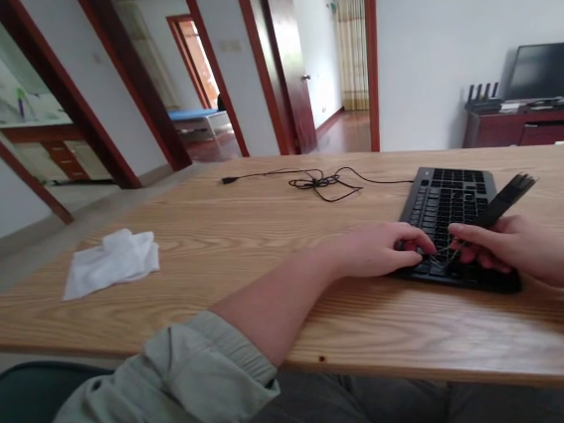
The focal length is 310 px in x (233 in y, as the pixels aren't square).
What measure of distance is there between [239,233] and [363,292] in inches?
9.76

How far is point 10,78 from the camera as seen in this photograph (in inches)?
124.75

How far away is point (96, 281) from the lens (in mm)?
441

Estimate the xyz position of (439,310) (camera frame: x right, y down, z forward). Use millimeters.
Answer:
(155, 129, 270)

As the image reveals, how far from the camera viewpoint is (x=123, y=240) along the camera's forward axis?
52.1cm

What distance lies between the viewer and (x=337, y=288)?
32.9cm

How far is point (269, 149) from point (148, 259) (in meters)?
2.488

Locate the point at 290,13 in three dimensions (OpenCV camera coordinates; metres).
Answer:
(0.105, -2.081, 2.684)

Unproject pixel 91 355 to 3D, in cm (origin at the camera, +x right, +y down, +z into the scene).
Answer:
(-18.4, 18.9, 33.3)

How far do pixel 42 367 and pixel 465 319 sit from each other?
912 millimetres

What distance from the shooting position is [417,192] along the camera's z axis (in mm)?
497

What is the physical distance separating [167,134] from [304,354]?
3315mm

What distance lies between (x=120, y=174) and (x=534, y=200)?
3.126m

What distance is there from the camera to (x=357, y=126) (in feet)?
19.244

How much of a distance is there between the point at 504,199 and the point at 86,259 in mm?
558

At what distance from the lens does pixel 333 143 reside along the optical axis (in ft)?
16.614

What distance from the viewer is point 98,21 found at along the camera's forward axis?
2.556 m

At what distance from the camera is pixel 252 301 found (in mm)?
256
